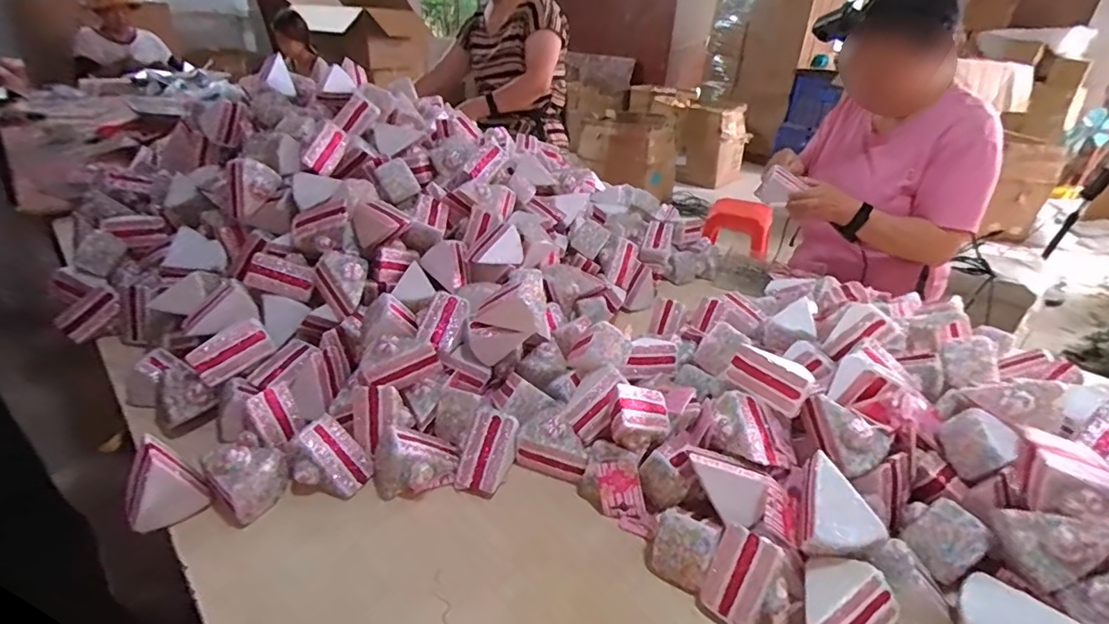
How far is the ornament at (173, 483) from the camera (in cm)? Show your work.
Edges: (149, 434), (149, 532)
Real size ≈ 9.8 cm
Size in pixels = 532 - 434 = 98 px
Focal length ≈ 520 px
Depth = focal length * real size / size in pixels = 520 * 9.8 / 98 = 52.0 cm
